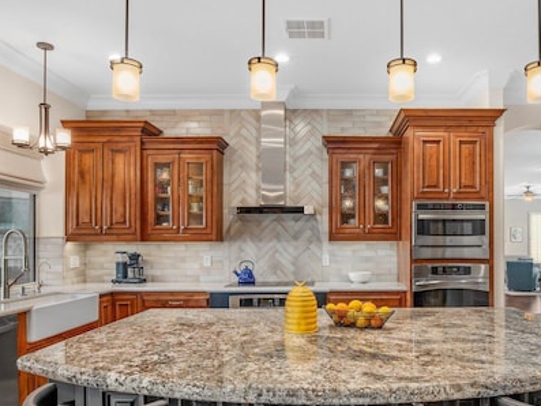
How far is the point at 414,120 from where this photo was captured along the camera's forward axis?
4088mm

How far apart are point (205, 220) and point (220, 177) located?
0.51 meters

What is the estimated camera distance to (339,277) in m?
4.90

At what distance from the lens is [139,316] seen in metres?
2.67

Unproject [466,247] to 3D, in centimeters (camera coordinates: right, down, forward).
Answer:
(184, 41, 392)

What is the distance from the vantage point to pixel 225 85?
4.89 m

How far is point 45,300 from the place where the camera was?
381 centimetres

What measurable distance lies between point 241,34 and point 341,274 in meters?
2.65

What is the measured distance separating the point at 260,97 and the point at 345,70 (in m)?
2.35

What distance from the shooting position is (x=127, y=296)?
4.51m

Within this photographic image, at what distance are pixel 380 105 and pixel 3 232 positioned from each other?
3923 mm

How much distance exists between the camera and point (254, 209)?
4628 millimetres

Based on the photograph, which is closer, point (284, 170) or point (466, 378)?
point (466, 378)

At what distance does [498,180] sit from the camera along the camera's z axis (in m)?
4.13

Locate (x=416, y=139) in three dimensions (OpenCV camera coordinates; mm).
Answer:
(1384, -599, 4089)

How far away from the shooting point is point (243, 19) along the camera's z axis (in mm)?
3498

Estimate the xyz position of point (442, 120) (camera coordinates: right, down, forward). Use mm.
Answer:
(1621, -777, 4052)

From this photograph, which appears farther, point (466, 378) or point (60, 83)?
point (60, 83)

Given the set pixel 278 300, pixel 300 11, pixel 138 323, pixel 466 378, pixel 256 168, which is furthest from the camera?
pixel 256 168

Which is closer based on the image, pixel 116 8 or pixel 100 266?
pixel 116 8

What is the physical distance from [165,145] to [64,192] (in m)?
1.16

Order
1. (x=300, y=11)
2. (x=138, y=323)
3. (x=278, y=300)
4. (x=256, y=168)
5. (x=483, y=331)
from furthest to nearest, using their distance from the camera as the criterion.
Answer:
(x=256, y=168) → (x=278, y=300) → (x=300, y=11) → (x=138, y=323) → (x=483, y=331)

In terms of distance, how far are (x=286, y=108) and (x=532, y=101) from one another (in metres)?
3.27
